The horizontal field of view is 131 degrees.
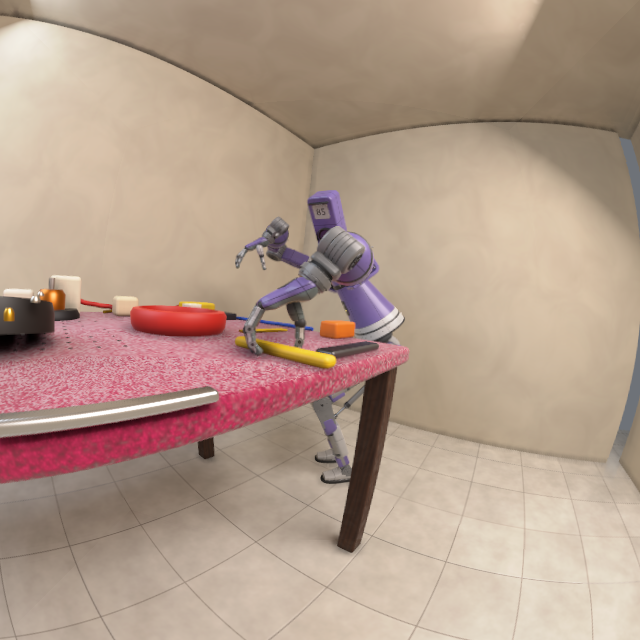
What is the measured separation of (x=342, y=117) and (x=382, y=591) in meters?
2.92

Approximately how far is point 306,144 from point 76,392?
2847 millimetres

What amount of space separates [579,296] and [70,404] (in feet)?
7.30

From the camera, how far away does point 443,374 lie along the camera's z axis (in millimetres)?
1845

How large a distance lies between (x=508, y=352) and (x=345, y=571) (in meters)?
1.61

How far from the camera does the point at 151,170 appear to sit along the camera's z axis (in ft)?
4.30

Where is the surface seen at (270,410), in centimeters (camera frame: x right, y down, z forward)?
(-6.2, 11.4, 33.7)

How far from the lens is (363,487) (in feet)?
2.47

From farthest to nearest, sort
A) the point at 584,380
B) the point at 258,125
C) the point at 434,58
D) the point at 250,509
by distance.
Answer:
1. the point at 258,125
2. the point at 584,380
3. the point at 434,58
4. the point at 250,509

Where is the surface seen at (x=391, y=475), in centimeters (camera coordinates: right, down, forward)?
(38.7, 84.1, 132.2)

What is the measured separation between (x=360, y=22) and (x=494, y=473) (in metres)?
2.70

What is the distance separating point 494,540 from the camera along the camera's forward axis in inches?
29.17

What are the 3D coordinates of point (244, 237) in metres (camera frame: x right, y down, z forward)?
(-0.570, -0.623, 2.002)

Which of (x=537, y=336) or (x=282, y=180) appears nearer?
(x=537, y=336)

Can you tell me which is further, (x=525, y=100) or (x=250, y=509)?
(x=525, y=100)

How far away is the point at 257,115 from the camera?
6.091 feet

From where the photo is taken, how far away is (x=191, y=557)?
0.64m

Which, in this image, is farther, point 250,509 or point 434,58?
point 434,58

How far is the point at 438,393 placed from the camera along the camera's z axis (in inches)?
73.29

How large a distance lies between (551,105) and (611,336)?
1.65 metres

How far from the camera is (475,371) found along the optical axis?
1.71 metres

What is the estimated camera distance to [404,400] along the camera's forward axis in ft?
6.61

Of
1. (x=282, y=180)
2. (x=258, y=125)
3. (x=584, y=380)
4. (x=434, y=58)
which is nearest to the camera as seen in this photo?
(x=434, y=58)
